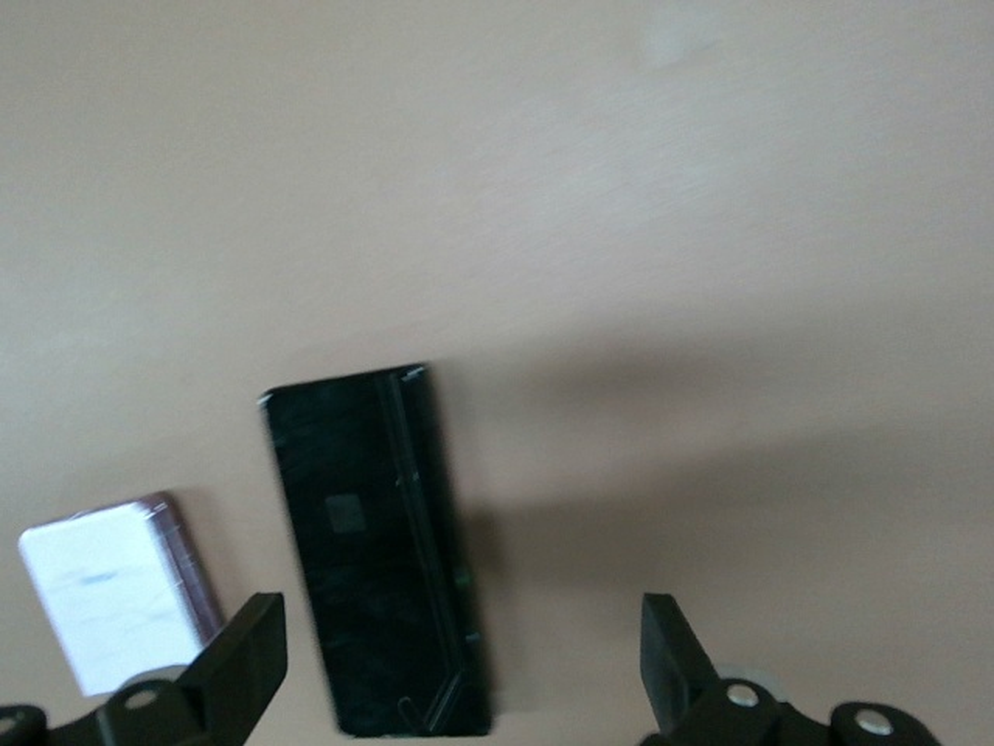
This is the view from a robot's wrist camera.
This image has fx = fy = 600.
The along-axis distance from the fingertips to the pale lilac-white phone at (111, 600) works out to 9.9 centimetres.
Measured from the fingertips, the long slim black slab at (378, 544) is 9.0 centimetres away.
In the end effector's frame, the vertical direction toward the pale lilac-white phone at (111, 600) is down.
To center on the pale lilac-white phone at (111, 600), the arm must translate left.
